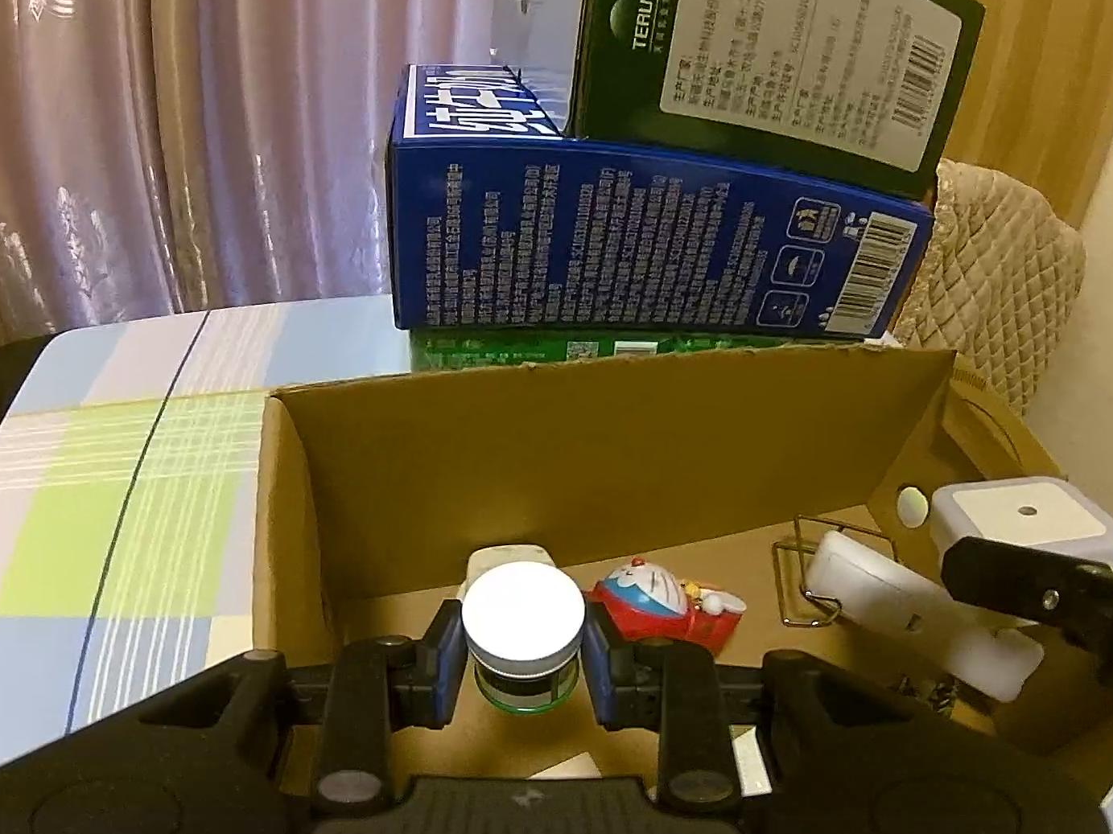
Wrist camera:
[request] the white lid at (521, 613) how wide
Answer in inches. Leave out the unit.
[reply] 1.1
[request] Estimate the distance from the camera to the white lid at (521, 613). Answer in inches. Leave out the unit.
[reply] 5.6
